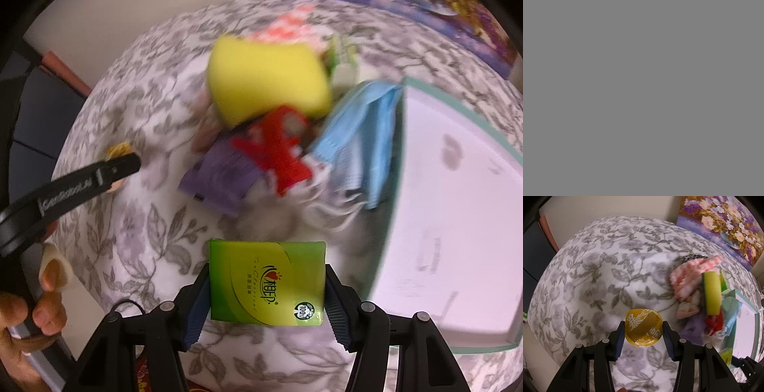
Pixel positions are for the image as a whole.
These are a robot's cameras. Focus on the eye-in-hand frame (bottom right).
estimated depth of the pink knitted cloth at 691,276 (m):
0.164
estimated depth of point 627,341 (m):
0.155
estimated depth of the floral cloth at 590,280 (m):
0.196
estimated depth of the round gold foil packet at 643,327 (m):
0.106
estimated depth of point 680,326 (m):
0.168
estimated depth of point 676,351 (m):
0.065
